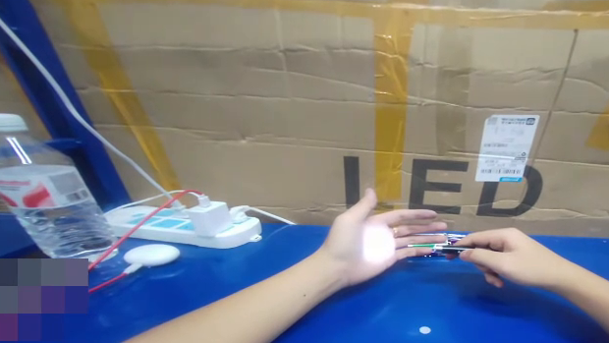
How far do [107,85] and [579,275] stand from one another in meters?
0.660

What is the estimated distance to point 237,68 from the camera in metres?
0.520

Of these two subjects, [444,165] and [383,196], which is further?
[383,196]

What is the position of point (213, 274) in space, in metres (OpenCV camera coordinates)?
(-0.141, 0.211, 0.512)

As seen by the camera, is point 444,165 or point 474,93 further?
point 444,165

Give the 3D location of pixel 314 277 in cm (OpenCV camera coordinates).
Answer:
(0.4, 12.5, 27.4)

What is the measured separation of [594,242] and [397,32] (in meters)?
0.538

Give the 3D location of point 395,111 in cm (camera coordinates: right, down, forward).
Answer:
(13.2, -11.5, 47.8)

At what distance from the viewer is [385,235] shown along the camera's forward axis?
0.340 metres

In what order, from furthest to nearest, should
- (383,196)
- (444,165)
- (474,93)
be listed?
(383,196) → (444,165) → (474,93)

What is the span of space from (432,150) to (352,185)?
154 millimetres

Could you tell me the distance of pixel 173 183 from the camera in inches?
25.07

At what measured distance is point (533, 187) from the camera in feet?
1.449

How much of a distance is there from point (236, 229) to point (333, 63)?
0.336 m

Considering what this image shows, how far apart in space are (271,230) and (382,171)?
23.2 centimetres

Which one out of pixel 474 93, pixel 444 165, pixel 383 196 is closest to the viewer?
pixel 474 93

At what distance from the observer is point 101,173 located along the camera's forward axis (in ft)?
2.081

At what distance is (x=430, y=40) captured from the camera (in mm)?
438

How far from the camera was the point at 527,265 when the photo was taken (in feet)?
0.746

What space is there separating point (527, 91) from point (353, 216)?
0.338m

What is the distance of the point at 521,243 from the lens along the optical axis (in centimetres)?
24.7

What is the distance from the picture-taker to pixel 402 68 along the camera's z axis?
0.456m

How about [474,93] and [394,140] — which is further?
[394,140]
